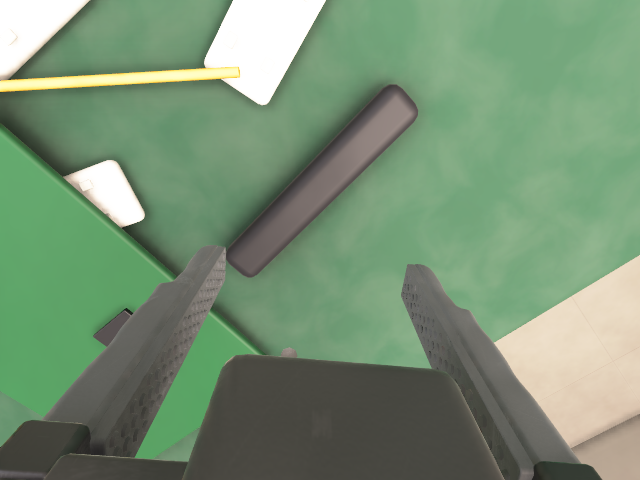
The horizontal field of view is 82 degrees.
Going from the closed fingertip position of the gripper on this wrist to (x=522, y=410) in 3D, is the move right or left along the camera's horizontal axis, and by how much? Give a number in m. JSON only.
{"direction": "right", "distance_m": 0.050}

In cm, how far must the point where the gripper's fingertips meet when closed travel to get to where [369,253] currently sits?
11.0

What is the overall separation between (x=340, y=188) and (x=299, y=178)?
0.088 ft

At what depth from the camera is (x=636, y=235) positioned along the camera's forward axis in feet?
0.876

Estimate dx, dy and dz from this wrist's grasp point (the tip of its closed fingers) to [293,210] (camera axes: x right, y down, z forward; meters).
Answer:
(-0.015, -0.033, 0.070)

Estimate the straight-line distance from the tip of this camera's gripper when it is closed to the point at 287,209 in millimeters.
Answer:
80

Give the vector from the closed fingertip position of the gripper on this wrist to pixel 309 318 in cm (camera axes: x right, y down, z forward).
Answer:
(-0.6, 4.7, 12.2)

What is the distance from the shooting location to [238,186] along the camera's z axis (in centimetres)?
25.2

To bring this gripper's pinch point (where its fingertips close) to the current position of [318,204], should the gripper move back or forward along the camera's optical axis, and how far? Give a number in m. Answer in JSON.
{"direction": "forward", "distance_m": 0.069}

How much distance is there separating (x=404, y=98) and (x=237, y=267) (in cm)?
15.1

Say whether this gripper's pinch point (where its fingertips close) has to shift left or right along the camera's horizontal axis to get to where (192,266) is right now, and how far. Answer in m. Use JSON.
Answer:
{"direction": "left", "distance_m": 0.047}

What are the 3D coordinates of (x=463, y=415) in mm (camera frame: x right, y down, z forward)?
(17, 20, 42)

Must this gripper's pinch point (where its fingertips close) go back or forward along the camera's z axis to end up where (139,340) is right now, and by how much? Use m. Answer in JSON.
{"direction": "back", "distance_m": 0.071}

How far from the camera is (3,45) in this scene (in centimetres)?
21.2

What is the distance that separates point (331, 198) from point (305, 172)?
0.023m

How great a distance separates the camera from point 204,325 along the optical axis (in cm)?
27.7

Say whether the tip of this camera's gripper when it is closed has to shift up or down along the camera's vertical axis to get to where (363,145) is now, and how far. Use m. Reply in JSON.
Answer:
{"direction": "up", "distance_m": 0.072}

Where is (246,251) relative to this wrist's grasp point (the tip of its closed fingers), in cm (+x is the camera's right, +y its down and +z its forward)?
(-4.7, -0.7, 8.0)

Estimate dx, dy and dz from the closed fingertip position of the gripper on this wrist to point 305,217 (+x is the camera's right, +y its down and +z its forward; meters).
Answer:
(-0.007, -0.029, 0.072)

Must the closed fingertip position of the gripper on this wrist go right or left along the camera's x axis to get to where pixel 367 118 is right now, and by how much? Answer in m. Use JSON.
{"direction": "right", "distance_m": 0.030}
